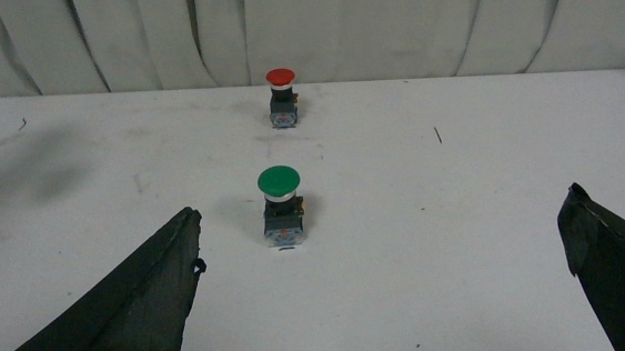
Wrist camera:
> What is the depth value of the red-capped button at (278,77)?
57.7 centimeters
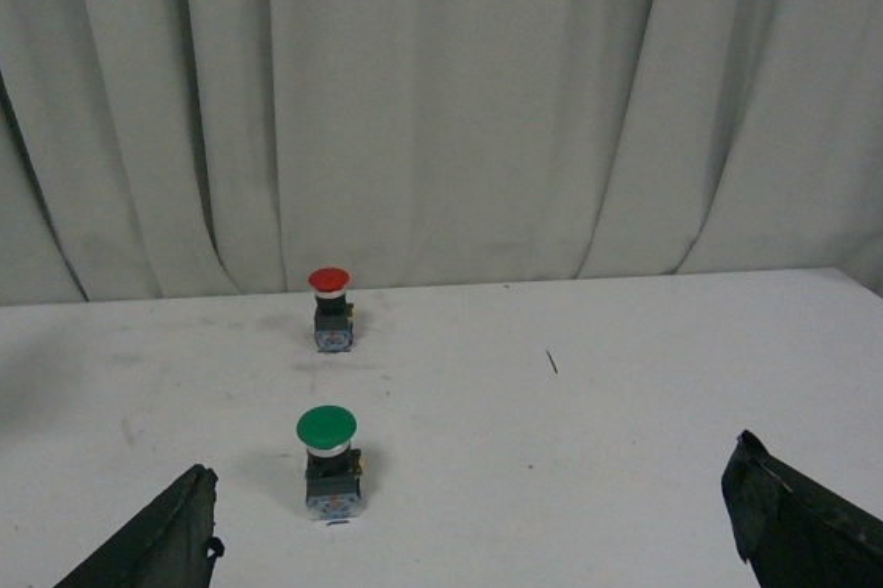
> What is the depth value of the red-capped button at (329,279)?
57.9 centimeters
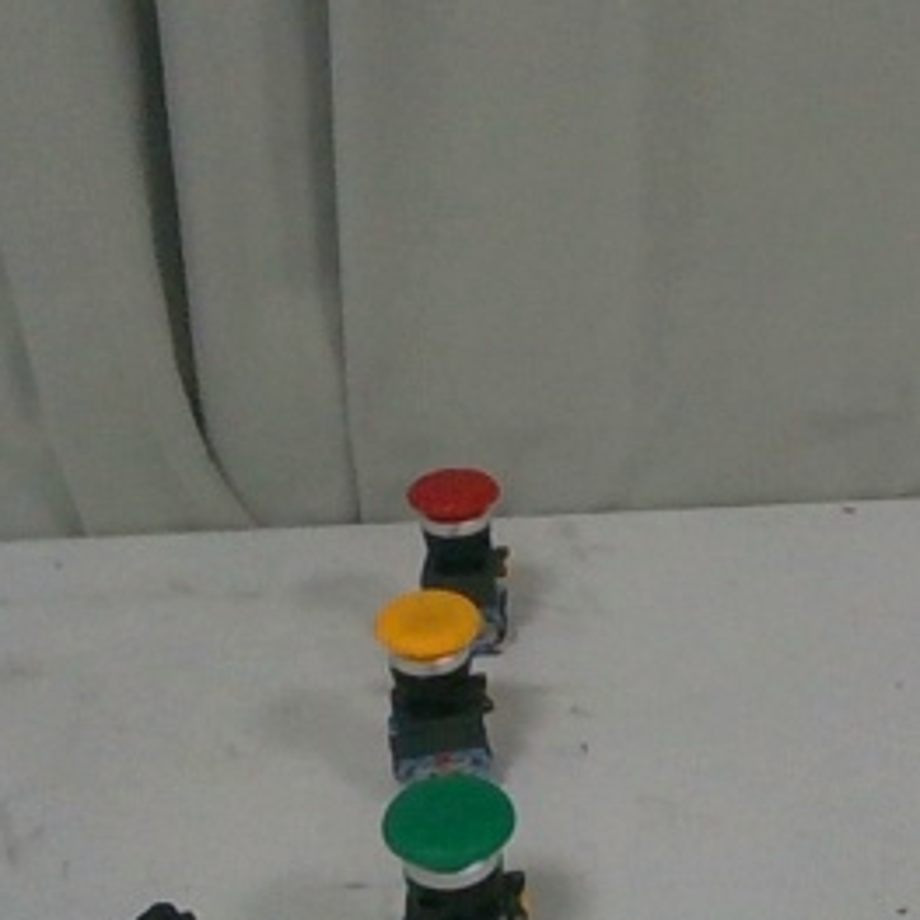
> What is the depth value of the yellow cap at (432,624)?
48.9 centimeters
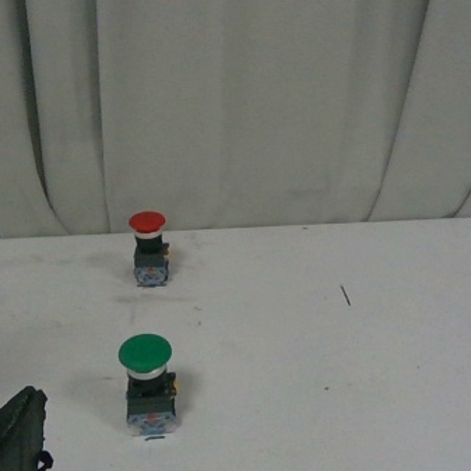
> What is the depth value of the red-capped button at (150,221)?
57.8 centimeters
